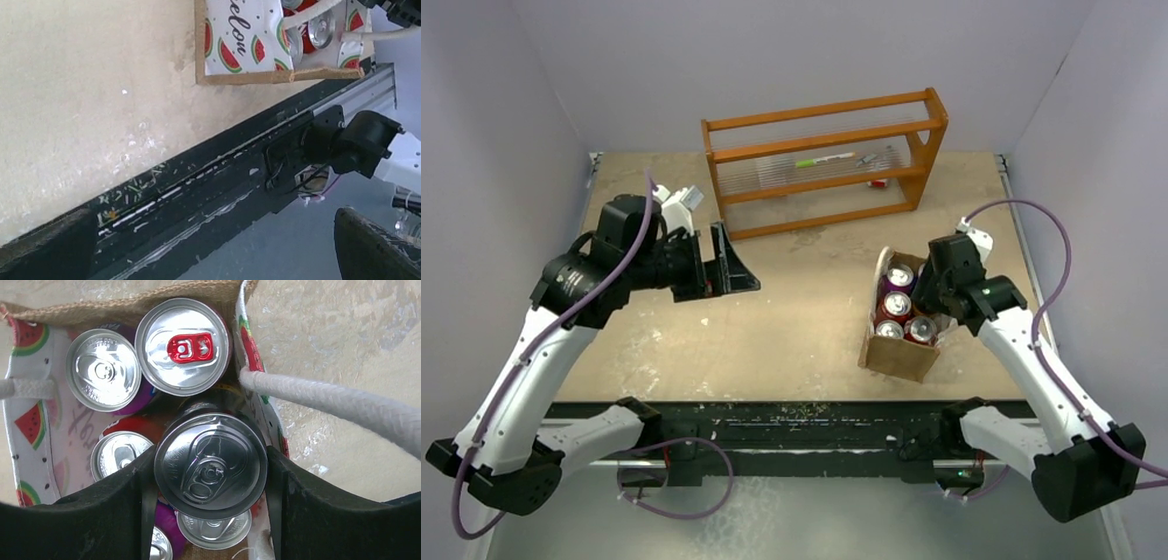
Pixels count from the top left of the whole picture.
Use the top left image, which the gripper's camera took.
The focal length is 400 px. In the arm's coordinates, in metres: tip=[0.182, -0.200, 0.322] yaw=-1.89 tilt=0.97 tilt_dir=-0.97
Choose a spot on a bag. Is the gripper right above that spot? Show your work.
Bag: at (243, 33)
Going straight down, the gripper lands at: (8, 145)
Gap right in the picture ≈ 0.212 m
Gap up in the picture ≈ 0.116 m
Picture right, in the arm's axes = (cos(yaw), sin(yaw)) = (cos(-1.89), sin(-1.89)) = (-0.314, -0.949)
Picture up, in the arm's axes = (-sin(yaw), cos(yaw)) = (0.949, -0.314)
Move = gap right * picture right + gap up * picture up = 0.212 * (-0.314, -0.949) + 0.116 * (0.949, -0.314) = (0.044, -0.238) m
New position = tip + move = (0.182, -0.200) + (0.044, -0.238) = (0.226, -0.438) m
Length of the move = sqrt(0.044^2 + (-0.238)^2) = 0.242 m
Lined up (within 0.02 m)? 0.242 >= 0.02, so no
